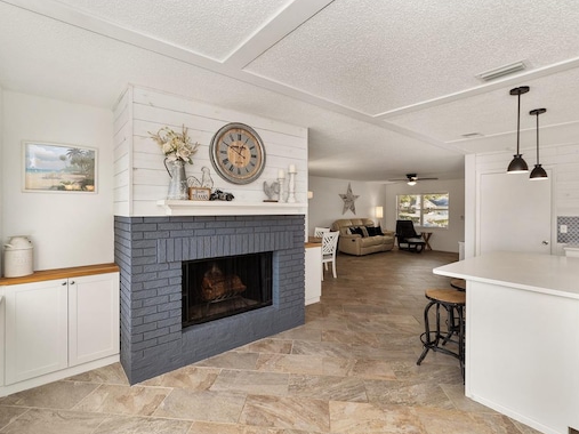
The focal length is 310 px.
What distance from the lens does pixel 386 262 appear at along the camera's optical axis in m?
7.84

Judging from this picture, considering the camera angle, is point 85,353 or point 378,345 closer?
point 85,353

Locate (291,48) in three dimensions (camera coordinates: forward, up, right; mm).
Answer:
(1809, 1012, 15)

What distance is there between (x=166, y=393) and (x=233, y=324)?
32.1 inches

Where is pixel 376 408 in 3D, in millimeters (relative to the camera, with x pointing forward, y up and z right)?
(2139, -1320, 602)

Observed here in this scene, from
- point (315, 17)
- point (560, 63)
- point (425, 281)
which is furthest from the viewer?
point (425, 281)

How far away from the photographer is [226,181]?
2.91 meters

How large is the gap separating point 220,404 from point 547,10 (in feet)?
9.75

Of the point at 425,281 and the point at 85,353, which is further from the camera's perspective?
the point at 425,281

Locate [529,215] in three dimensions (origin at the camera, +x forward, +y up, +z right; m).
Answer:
(4.52, 0.03, 3.58)

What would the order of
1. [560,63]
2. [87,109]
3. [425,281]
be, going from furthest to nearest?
[425,281]
[87,109]
[560,63]

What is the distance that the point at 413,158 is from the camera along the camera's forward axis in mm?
5620

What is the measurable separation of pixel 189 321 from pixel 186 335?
0.16 m

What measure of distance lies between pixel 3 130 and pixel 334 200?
8117 millimetres

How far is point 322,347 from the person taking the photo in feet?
9.97

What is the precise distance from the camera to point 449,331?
2880 mm

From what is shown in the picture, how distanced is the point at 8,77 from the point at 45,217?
3.75 ft

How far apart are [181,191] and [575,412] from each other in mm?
2971

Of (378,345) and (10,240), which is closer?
(10,240)

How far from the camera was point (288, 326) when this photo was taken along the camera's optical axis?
3.45 meters

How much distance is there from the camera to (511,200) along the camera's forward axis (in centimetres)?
467

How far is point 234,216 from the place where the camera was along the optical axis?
2963 mm

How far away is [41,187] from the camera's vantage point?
2.70m
